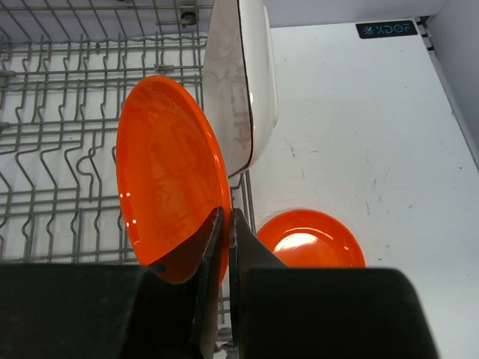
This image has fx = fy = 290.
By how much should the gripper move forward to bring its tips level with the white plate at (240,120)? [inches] 3.1 inches
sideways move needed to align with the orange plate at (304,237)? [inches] right by 3.6 inches
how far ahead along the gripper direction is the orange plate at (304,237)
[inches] 4.3 inches
